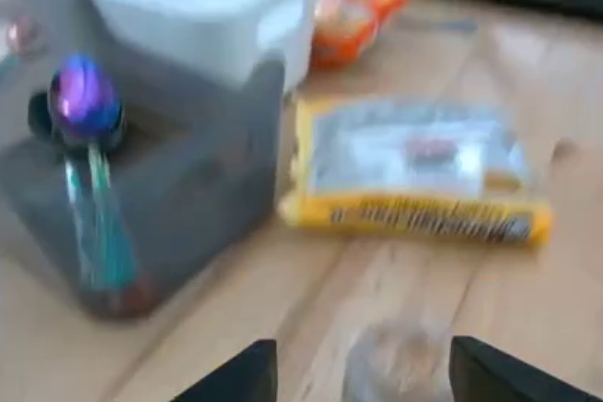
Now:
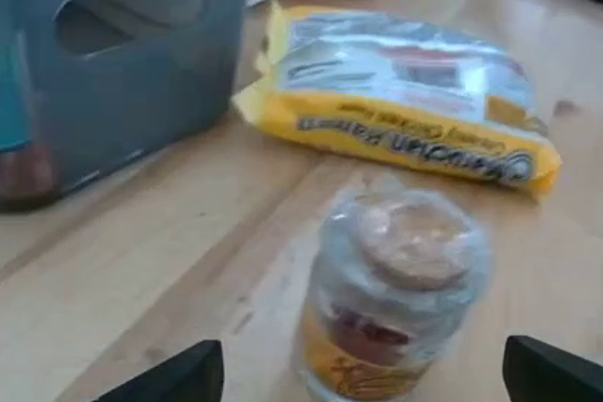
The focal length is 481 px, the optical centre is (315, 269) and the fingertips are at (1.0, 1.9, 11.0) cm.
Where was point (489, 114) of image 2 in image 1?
[487, 186]
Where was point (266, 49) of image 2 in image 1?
[297, 152]
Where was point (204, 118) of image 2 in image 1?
[253, 219]
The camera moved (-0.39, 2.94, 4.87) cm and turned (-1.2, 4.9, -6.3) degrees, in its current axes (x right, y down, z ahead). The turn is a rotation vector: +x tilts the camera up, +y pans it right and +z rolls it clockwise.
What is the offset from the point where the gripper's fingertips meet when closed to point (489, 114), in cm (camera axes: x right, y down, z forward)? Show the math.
In image 1: (487, 186)
Lens distortion: small
Without the rotation = (487, 186) rotated by (1.2, -4.9, 6.3) degrees = (451, 195)
Disparity in y = 195 - 114 = 81 px
Pixels from centre = 195 - 269 = -74 px
Depth = (focal length * move down - pixels from centre * move ahead) / disparity = (481 * 2.94 - (-74) * 4.87) / 81 = (1414.14 - (-360.38)) / 81 = 1774.52 / 81 = 21.9 cm
Right of the camera = (x - centre x) * depth / focal length = (489 - 315) * 21.9 / 481 = 7.9 cm
Down from the camera = (y - centre y) * depth / focal length = (114 - 269) * 21.9 / 481 = -7.1 cm
Offset = (right, down, depth) - fingertips = (7.9, -7.1, 21.9) - (1.0, 1.9, 11.0) = (6.9, -9.0, 10.9) cm
Between the fingers? no
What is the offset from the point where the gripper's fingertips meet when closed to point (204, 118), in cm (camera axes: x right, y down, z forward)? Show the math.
In image 1: (253, 219)
Lens distortion: small
Without the rotation = (253, 219) rotated by (1.2, -4.9, 6.3) degrees = (217, 199)
Disparity in y = 199 - 118 = 81 px
Pixels from centre = 199 - 269 = -70 px
Depth = (focal length * move down - pixels from centre * move ahead) / disparity = (481 * 2.94 - (-70) * 4.87) / 81 = (1414.14 - (-340.9)) / 81 = 1755.04 / 81 = 21.7 cm
Right of the camera = (x - centre x) * depth / focal length = (204 - 315) * 21.7 / 481 = -5.0 cm
Down from the camera = (y - centre y) * depth / focal length = (118 - 269) * 21.7 / 481 = -6.8 cm
Offset = (right, down, depth) - fingertips = (-5.0, -6.8, 21.7) - (1.0, 1.9, 11.0) = (-6.0, -8.7, 10.7) cm
Between the fingers? no
